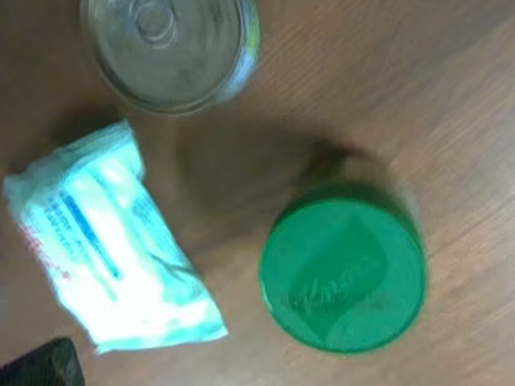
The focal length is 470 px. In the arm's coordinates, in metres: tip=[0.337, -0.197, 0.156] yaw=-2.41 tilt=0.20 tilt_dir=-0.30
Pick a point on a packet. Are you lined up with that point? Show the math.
Packet: at (128, 286)
Where the gripper would land: (347, 228)
Error right in the image ~ -0.114 m
Error up in the image ~ -0.052 m
Image right, in the arm's axes = (cos(yaw), sin(yaw)) = (cos(-2.41), sin(-2.41)) = (-0.744, -0.668)
Image up, in the arm's axes = (-sin(yaw), cos(yaw)) = (0.668, -0.744)
Move = error right * image right + error up * image up = -0.114 * (-0.744, -0.668) + (-0.052) * (0.668, -0.744) = (0.050, 0.115) m
Goal = tip + move = (0.337, -0.197) + (0.050, 0.115) = (0.387, -0.082) m
Length of the move = sqrt(0.050**2 + 0.115**2) = 0.125 m
Lined up (within 0.02 m)? 0.125 >= 0.02, so no
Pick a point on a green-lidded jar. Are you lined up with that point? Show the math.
Green-lidded jar: at (345, 265)
Where the gripper would land: (347, 228)
Error right in the image ~ 0.000 m
Error up in the image ~ -0.015 m
Image right, in the arm's axes = (cos(yaw), sin(yaw)) = (cos(-2.41), sin(-2.41)) = (-0.744, -0.668)
Image up, in the arm's axes = (-sin(yaw), cos(yaw)) = (0.668, -0.744)
Move = error right * image right + error up * image up = 0.000 * (-0.744, -0.668) + (-0.015) * (0.668, -0.744) = (-0.010, 0.011) m
Goal = tip + move = (0.337, -0.197) + (-0.010, 0.011) = (0.327, -0.186) m
Length of the move = sqrt((-0.010)**2 + 0.011**2) = 0.015 m
Lined up (within 0.02 m)? 0.015 < 0.02, so yes
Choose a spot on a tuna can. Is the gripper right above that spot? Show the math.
Tuna can: at (170, 22)
Where the gripper would land: (347, 228)
Error right in the image ~ -0.084 m
Error up in the image ~ 0.077 m
Image right, in the arm's axes = (cos(yaw), sin(yaw)) = (cos(-2.41), sin(-2.41)) = (-0.744, -0.668)
Image up, in the arm's axes = (-sin(yaw), cos(yaw)) = (0.668, -0.744)
Move = error right * image right + error up * image up = -0.084 * (-0.744, -0.668) + 0.077 * (0.668, -0.744) = (0.114, -0.001) m
Goal = tip + move = (0.337, -0.197) + (0.114, -0.001) = (0.451, -0.198) m
Length of the move = sqrt(0.114**2 + (-0.001)**2) = 0.114 m
Lined up (within 0.02 m)? 0.114 >= 0.02, so no
